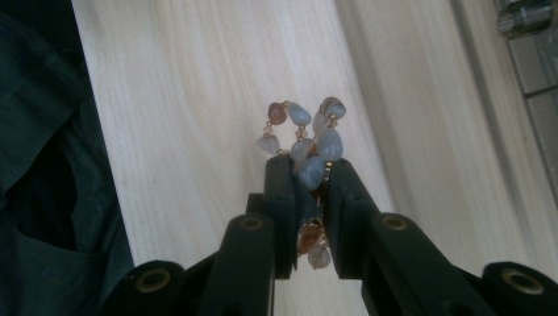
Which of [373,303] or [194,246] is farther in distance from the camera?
[194,246]

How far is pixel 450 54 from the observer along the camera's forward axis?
0.169 metres

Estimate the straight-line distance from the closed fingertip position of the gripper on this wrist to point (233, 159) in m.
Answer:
0.059

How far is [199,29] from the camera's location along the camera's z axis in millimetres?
162

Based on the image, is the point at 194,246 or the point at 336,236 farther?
the point at 194,246

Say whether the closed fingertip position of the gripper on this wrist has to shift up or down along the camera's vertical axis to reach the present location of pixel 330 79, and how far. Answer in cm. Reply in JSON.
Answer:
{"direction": "up", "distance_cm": 5.2}

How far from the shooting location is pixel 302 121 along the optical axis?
87 millimetres

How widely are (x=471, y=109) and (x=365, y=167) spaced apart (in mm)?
73

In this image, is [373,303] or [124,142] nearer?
[373,303]

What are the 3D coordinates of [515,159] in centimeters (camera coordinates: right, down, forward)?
(14.0, 0.1, 16.8)

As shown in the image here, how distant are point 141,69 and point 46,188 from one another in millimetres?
149

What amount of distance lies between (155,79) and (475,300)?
16.6 cm

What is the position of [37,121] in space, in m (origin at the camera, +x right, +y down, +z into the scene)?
(-0.183, -0.027, 0.215)

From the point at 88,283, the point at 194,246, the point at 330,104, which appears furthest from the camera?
the point at 88,283

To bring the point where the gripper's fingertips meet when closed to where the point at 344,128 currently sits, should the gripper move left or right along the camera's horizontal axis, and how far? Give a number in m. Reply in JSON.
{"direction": "right", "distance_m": 0.029}

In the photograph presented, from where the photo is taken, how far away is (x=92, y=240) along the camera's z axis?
0.802 feet

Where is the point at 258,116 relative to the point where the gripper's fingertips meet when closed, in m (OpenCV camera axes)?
(-0.020, -0.030, 0.049)

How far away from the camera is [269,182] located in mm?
84

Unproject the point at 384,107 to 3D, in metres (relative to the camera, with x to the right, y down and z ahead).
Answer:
(0.062, -0.029, 0.166)

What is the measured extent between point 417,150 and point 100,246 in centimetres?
26.1

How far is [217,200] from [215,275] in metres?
0.108

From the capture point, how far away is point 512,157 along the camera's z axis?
0.552 feet

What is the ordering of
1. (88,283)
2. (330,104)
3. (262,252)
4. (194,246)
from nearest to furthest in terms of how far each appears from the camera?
(262,252), (330,104), (194,246), (88,283)

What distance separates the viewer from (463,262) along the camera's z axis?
0.165 metres

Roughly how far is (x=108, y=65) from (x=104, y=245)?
16.5 cm

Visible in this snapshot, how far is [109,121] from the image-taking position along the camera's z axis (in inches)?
6.21

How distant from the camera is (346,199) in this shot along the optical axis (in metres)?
0.074
